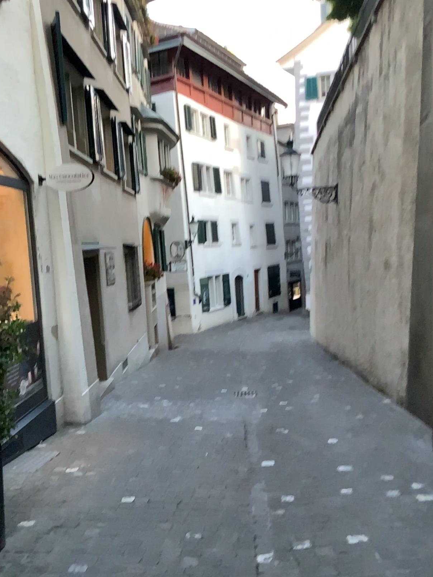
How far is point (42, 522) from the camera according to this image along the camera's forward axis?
11.3ft

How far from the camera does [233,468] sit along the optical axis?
4475 millimetres

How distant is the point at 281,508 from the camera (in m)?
3.61

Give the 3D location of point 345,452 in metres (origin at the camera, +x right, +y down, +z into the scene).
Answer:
(1.07, 1.35, 4.74)

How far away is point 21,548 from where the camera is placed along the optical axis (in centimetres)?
309

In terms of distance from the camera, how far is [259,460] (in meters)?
4.65

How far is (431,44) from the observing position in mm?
4548

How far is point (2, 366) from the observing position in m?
2.93

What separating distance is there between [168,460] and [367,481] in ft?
5.28

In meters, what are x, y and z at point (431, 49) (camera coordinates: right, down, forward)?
(1.71, -1.89, 4.55)

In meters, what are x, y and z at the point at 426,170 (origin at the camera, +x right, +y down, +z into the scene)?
(1.74, -0.98, 4.77)

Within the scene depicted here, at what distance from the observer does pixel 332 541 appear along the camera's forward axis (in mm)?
3109

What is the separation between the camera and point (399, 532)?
3.17 metres

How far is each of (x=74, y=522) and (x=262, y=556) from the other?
1206 mm
